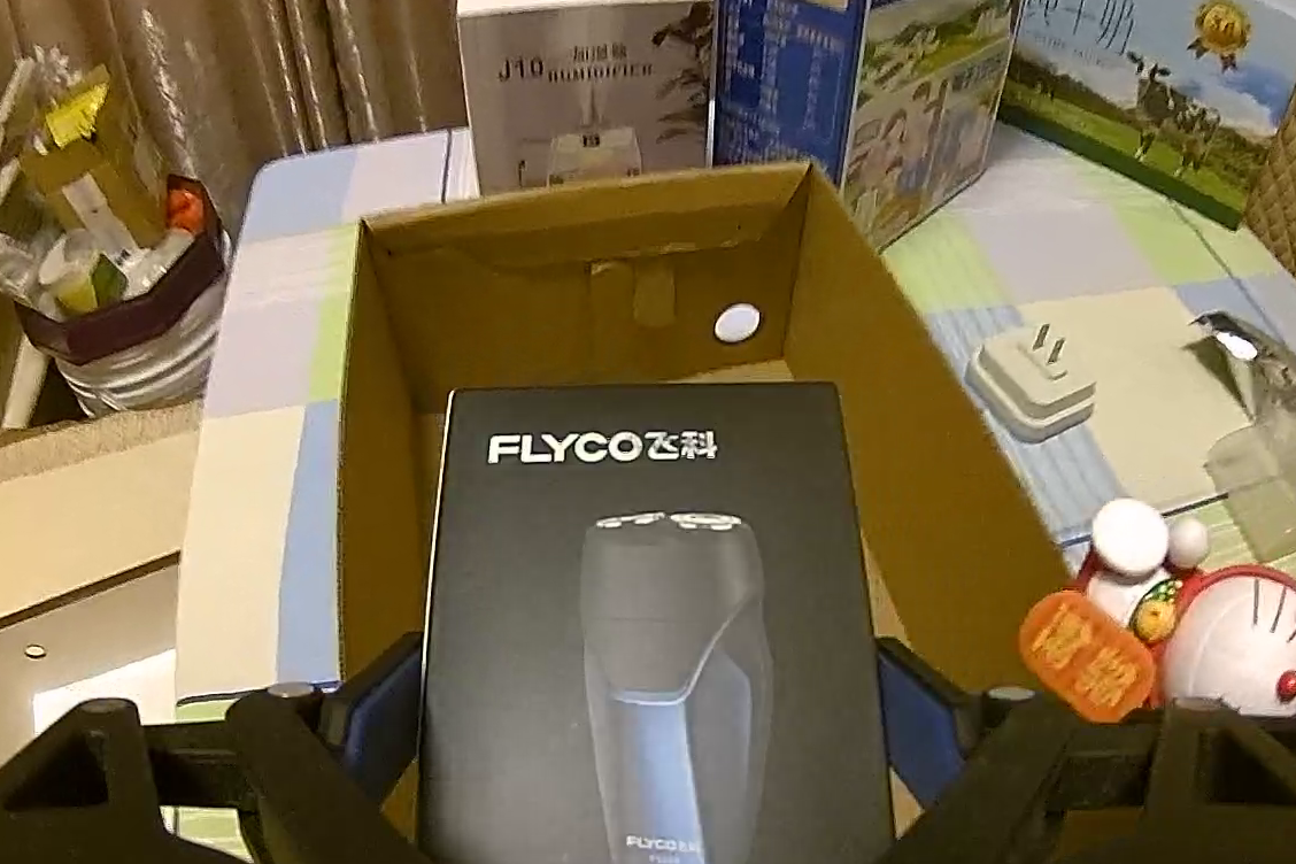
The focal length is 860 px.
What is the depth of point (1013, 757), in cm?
8.0
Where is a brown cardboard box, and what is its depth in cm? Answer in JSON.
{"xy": [591, 283], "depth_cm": 40.2}
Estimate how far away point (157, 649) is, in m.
0.612
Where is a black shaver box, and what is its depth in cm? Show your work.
Position in the image: (648, 650)
Edges: (425, 635), (872, 647)
Size in the image = sqrt((872 - 425)^2 + (647 - 635)^2) = 447 px
Real size: about 7.5 cm
Depth = focal length * real size / size in the image = 860 * 7.5 / 447 = 14.4 cm
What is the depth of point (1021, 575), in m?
0.264
